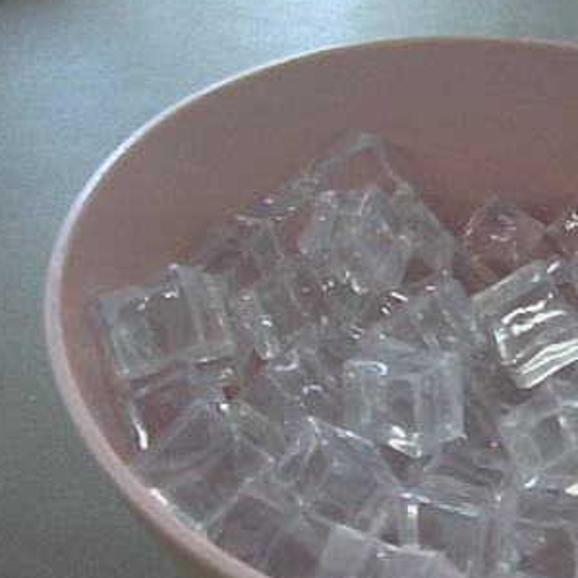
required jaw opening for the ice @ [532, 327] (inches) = 1
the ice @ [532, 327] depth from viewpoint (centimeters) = 24
